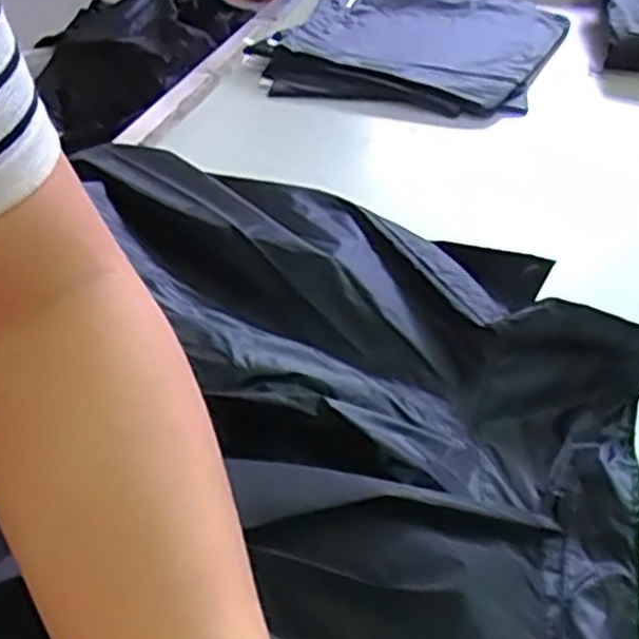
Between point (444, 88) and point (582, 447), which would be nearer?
point (582, 447)

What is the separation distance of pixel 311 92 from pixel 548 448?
1.711 ft

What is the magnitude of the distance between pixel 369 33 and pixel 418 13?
86 millimetres

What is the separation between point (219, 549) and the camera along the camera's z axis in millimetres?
236

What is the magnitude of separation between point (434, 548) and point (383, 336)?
0.180 metres

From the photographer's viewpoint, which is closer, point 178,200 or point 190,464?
point 190,464

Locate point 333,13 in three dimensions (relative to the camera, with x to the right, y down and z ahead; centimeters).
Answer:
(1.9, -41.3, 100.6)

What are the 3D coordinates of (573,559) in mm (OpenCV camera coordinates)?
(124, 117, 380)

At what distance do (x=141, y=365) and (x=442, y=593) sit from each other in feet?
0.505

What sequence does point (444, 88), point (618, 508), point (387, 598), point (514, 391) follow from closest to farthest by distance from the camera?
point (387, 598), point (618, 508), point (514, 391), point (444, 88)

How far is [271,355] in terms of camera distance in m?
0.448

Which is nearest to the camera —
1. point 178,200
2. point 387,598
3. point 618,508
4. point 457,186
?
point 387,598

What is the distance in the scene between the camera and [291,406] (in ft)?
1.309

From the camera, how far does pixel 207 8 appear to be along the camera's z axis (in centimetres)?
180.8

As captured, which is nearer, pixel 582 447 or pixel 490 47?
pixel 582 447

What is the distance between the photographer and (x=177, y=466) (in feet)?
0.788

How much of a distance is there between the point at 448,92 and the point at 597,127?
203 mm

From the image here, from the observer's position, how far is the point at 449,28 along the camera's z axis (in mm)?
988

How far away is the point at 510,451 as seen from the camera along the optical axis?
434 millimetres

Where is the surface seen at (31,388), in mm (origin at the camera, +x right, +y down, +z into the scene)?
(-94, 22, 250)

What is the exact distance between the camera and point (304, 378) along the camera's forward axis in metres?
0.436

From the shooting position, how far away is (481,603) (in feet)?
1.054

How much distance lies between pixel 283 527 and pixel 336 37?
30.36 inches
